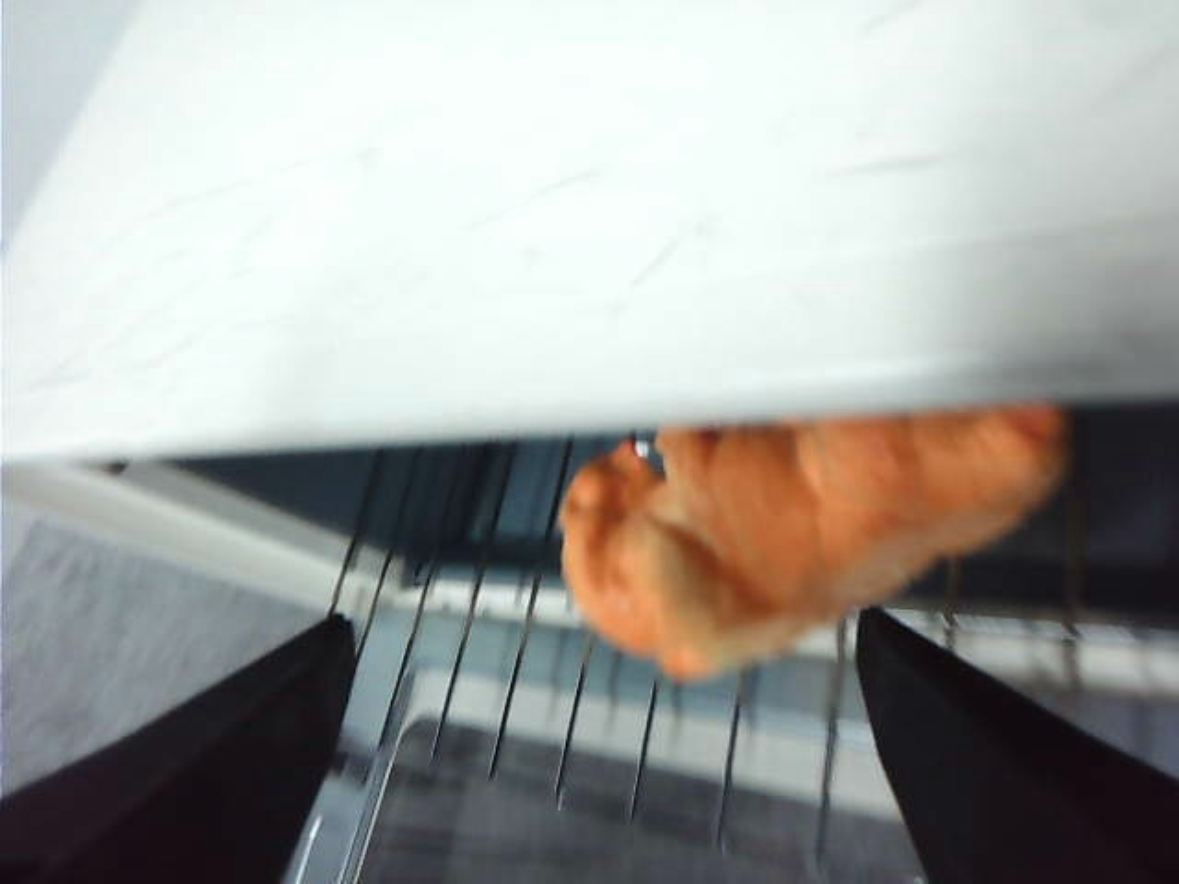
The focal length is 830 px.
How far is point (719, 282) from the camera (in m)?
0.079
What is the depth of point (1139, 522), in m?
0.194
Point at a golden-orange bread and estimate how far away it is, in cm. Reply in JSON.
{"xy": [776, 529], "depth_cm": 16.3}
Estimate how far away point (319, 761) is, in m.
0.110
